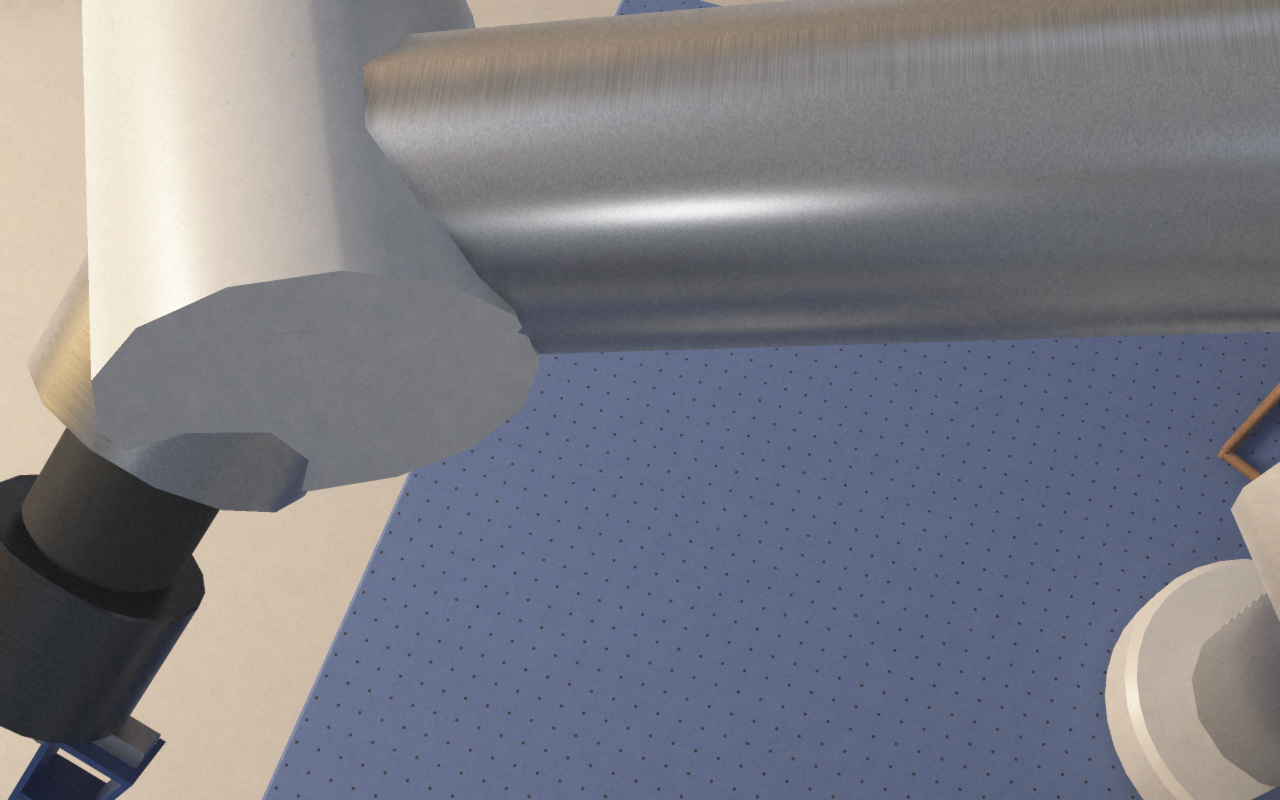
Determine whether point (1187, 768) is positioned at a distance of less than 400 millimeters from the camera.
No
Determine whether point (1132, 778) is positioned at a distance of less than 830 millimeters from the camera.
Yes
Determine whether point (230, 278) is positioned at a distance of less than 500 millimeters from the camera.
Yes
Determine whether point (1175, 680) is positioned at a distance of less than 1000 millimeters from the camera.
Yes
